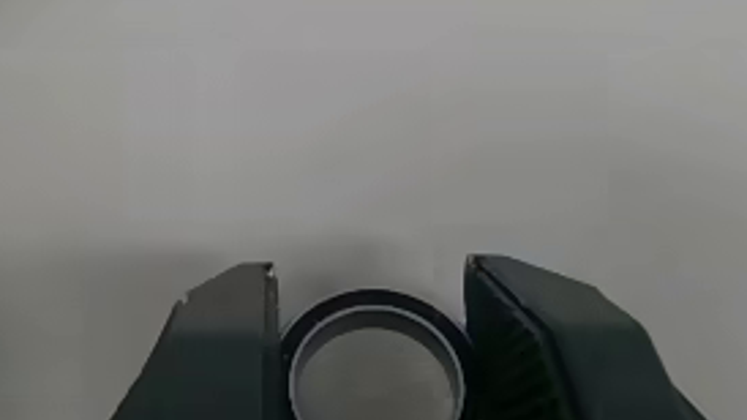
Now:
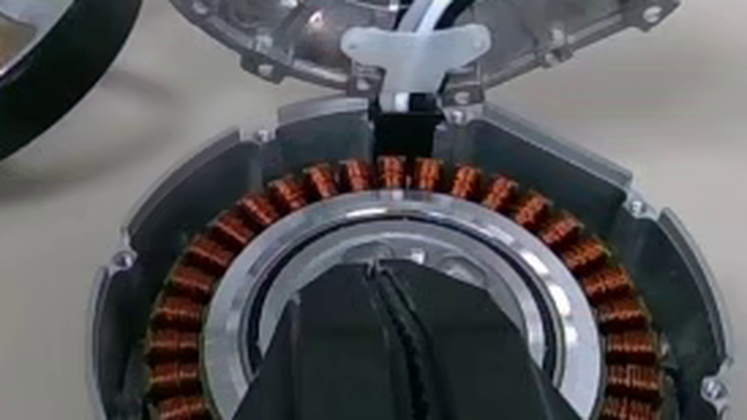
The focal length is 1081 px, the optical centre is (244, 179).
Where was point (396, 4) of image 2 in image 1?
out of view
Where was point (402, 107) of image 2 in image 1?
out of view
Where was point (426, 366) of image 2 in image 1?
on the gripper
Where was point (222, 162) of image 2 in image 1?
out of view
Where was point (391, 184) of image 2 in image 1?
out of view
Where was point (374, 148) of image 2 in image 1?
out of view
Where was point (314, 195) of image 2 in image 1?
out of view
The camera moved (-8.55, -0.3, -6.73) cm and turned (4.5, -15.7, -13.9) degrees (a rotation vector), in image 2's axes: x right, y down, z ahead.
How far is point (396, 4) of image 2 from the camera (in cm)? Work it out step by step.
Match in image 1: out of view, so can't triangulate
Estimated depth ≈ 17.4 cm
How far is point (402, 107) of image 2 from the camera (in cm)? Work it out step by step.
Match in image 1: out of view, so can't triangulate
Estimated depth ≈ 18.3 cm
